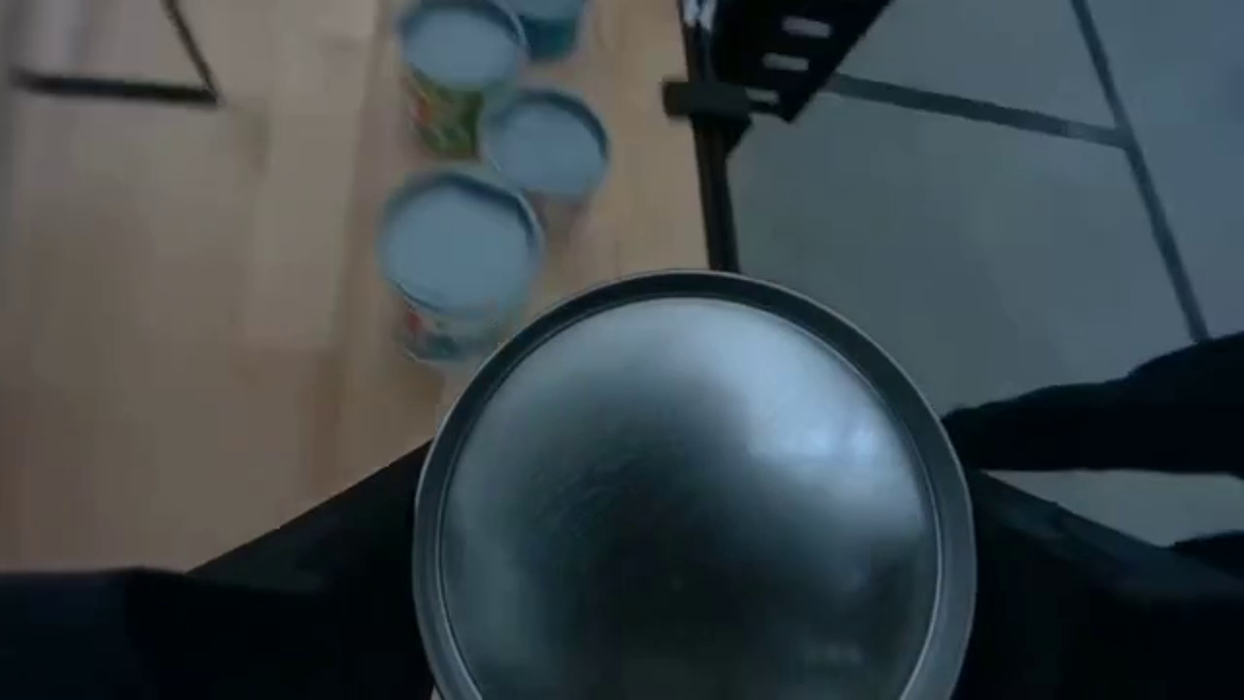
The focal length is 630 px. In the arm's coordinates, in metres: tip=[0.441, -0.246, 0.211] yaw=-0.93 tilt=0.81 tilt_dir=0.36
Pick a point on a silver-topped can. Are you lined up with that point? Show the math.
Silver-topped can: at (541, 129)
Where the gripper would land, going straight down: (684, 465)
Error right in the image ≈ -0.015 m
Error up in the image ≈ 0.204 m
Image right, in the arm's axes = (cos(yaw), sin(yaw)) = (cos(-0.93), sin(-0.93)) = (0.598, -0.802)
Image up, in the arm's axes = (-sin(yaw), cos(yaw)) = (0.802, 0.598)
Move = error right * image right + error up * image up = -0.015 * (0.598, -0.802) + 0.204 * (0.802, 0.598) = (0.155, 0.134) m
Target = tip + move = (0.441, -0.246) + (0.155, 0.134) = (0.596, -0.112) m
Length of the move = sqrt(0.155^2 + 0.134^2) = 0.205 m
Lined up (within 0.02 m)? 0.205 >= 0.02, so no
